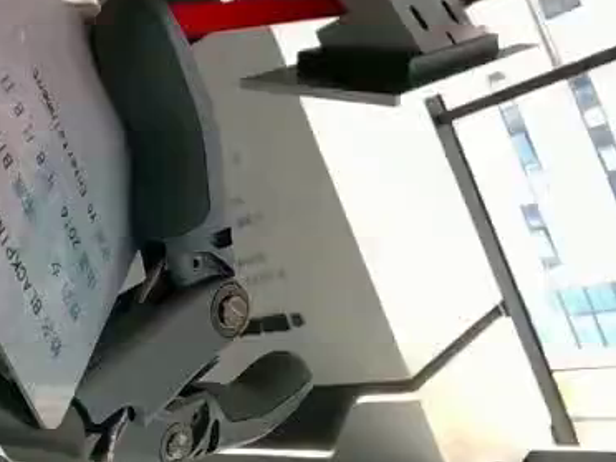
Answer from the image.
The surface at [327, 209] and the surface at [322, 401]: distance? roughly 100.5 centimetres
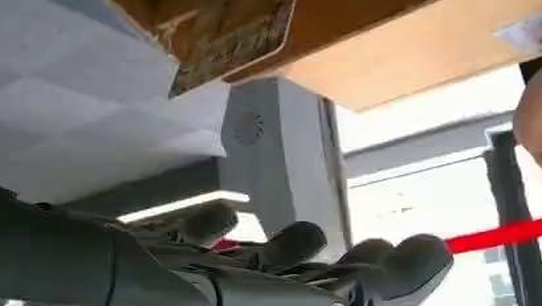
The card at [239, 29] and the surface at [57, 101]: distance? roughly 248.1 centimetres
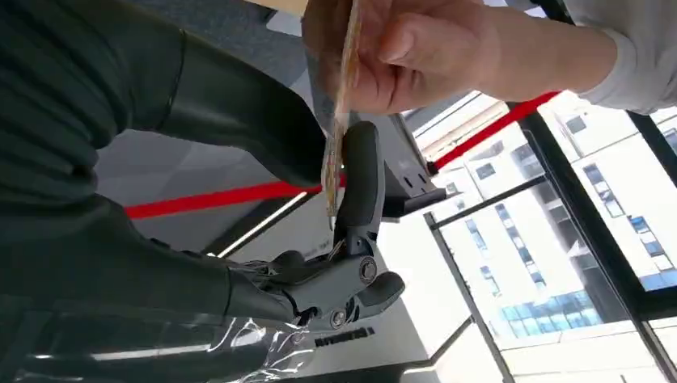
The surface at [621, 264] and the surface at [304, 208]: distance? roughly 291.8 centimetres
